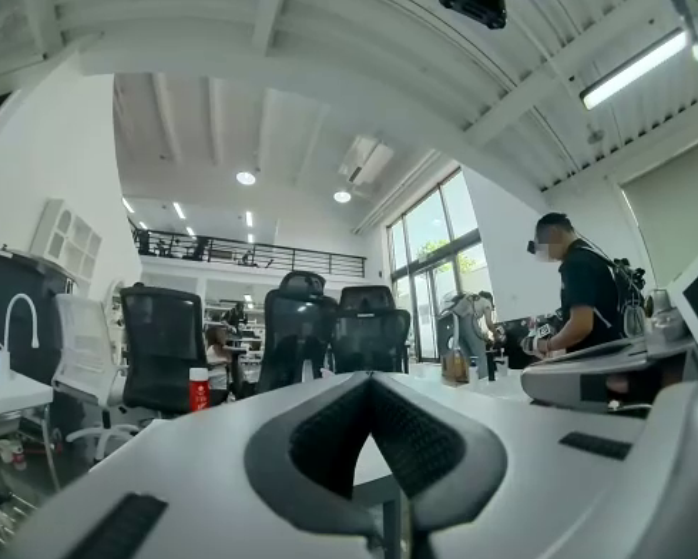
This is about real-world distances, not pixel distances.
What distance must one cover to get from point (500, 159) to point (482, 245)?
85.23 inches

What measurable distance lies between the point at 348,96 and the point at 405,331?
64.28 inches

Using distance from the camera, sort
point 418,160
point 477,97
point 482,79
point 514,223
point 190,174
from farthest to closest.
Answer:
point 190,174
point 418,160
point 514,223
point 477,97
point 482,79

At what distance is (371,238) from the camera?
665.1 centimetres

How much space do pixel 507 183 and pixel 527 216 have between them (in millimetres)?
1095

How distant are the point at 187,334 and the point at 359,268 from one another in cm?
584.5

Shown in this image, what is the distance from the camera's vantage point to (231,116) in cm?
394.0

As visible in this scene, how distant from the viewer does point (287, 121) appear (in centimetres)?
411.8

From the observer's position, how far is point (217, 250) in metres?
5.664

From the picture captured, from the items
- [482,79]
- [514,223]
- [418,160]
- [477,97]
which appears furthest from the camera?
[418,160]

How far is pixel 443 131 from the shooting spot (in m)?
1.527

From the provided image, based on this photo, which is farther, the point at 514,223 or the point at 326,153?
the point at 326,153

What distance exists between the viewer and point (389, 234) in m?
6.392

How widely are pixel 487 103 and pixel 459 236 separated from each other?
3.095 metres

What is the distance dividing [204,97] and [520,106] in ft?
18.927

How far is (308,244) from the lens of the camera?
20.441 ft

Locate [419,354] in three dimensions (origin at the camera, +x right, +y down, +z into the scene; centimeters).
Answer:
(176.2, 191.9, 515.5)

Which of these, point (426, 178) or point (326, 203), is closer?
point (426, 178)

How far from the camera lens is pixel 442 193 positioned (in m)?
4.480

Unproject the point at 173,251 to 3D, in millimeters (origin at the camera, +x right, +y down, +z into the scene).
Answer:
(-5072, -718, 5254)

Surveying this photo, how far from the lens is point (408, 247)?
566.0cm

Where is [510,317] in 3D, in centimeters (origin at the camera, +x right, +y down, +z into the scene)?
(255.7, 64.3, 289.2)

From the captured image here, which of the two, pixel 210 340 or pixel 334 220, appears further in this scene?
pixel 334 220
